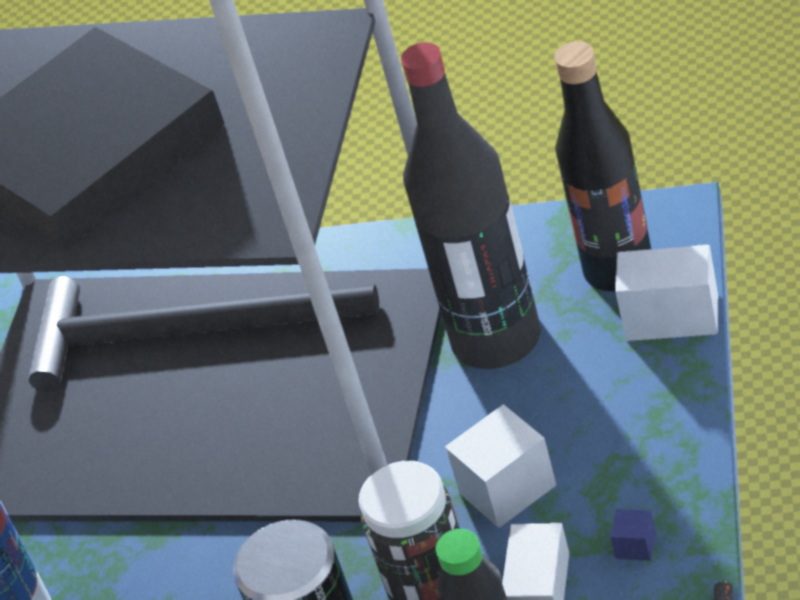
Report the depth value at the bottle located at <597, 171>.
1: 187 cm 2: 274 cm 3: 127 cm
1: 187 cm

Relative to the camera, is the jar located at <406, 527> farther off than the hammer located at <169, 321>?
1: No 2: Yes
1: No

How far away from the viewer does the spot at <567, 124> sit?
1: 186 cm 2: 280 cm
1: 186 cm

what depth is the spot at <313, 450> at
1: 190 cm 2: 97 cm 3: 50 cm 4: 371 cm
1: 190 cm

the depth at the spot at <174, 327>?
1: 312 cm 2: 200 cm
2: 200 cm

